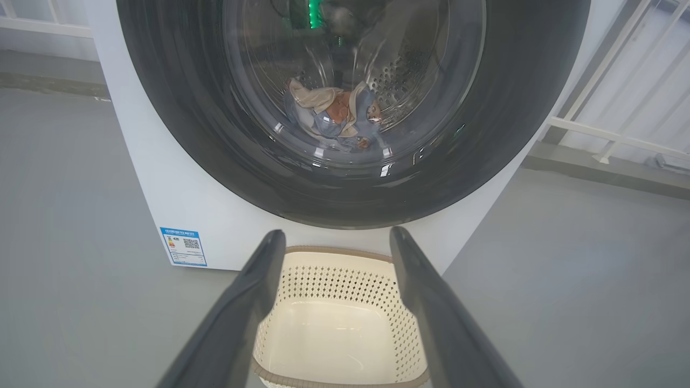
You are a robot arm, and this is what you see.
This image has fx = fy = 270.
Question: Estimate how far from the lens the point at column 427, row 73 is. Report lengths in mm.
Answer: 360

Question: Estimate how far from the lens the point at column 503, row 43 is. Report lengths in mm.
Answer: 271

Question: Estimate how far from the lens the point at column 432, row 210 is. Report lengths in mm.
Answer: 379

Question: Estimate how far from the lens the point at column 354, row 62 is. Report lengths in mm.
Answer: 380

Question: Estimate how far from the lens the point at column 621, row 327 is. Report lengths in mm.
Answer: 582

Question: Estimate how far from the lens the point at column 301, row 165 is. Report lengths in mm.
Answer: 363

